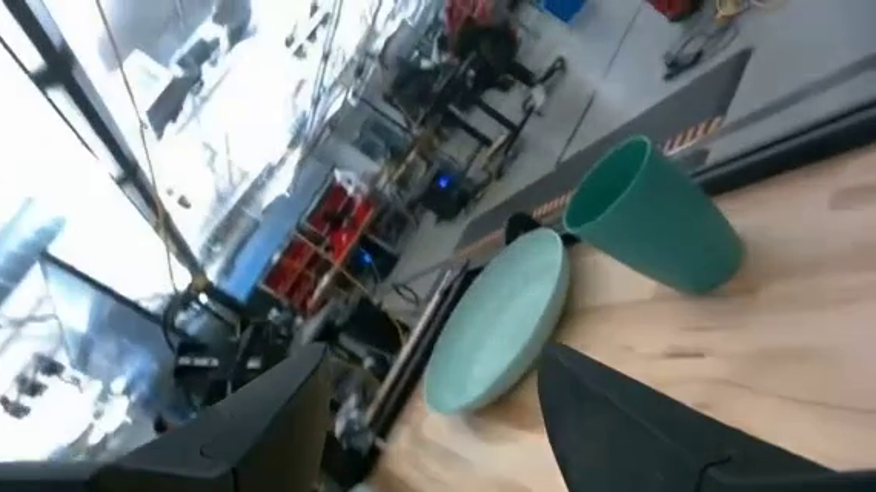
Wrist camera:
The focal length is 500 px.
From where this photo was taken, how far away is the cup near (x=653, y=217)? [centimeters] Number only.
32.5
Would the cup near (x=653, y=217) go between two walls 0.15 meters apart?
yes
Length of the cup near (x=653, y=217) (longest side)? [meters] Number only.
0.125
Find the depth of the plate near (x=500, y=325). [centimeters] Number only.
64.2
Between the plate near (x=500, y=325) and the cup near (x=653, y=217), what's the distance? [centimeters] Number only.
33.3
